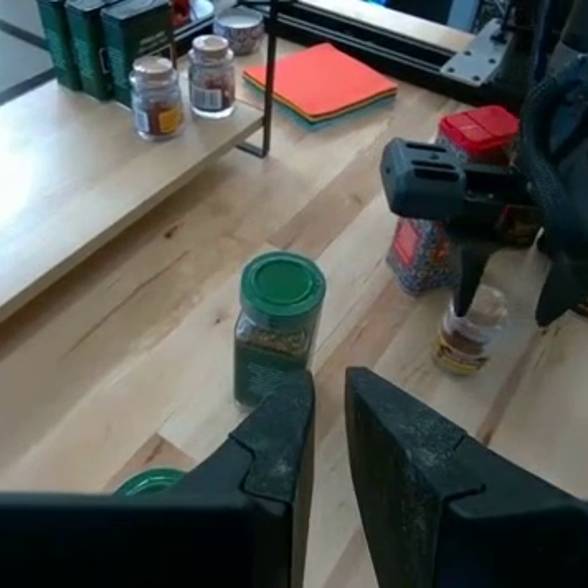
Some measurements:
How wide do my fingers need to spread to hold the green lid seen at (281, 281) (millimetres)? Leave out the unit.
42
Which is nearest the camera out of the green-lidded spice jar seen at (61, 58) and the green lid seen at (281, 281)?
green lid
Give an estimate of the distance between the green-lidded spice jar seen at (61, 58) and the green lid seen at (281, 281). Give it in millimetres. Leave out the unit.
355
